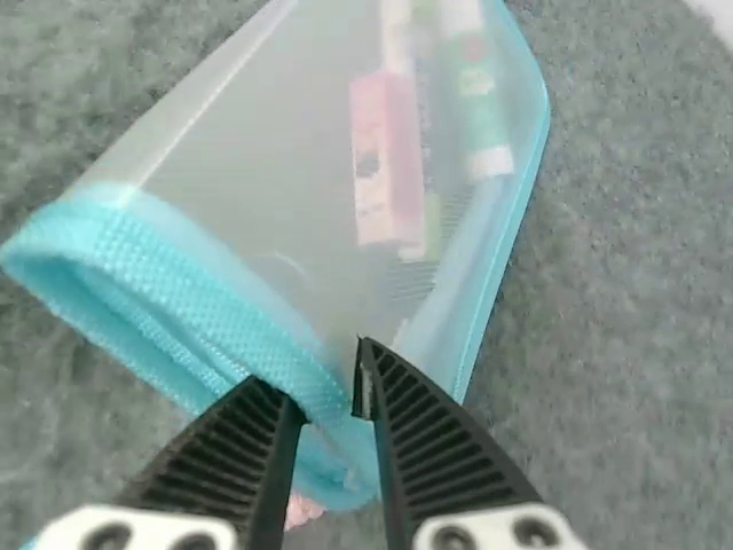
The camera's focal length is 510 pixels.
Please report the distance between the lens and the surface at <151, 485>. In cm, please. 8.1 cm.
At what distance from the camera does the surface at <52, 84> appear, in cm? 19.8 cm.
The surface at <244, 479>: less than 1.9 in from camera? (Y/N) N.
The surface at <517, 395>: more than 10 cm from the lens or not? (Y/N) Y.
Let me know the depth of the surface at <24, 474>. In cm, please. 17.0 cm.
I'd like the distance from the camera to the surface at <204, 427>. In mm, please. 95 mm.
